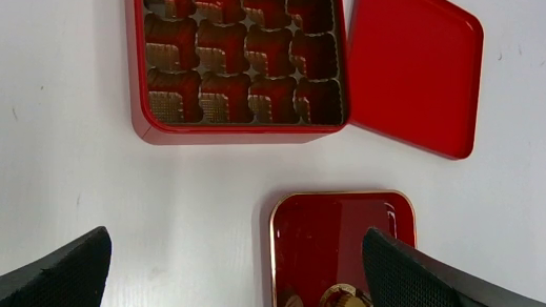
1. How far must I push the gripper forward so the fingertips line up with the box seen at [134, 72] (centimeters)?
About 19.1 centimetres along the axis.
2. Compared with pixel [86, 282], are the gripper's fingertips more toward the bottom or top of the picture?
The gripper's fingertips are nearer the top of the picture than pixel [86, 282].
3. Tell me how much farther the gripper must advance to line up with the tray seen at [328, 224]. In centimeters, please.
Something like 15.3 centimetres.
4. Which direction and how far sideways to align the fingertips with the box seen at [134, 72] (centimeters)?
8.0 centimetres left to line up with the box seen at [134, 72].
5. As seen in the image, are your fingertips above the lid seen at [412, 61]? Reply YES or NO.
NO.
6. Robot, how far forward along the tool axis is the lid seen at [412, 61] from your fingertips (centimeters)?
Around 32.8 centimetres to go.
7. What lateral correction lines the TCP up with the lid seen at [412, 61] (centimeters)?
From here, 19.7 centimetres right.
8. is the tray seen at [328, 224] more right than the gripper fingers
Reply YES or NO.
YES
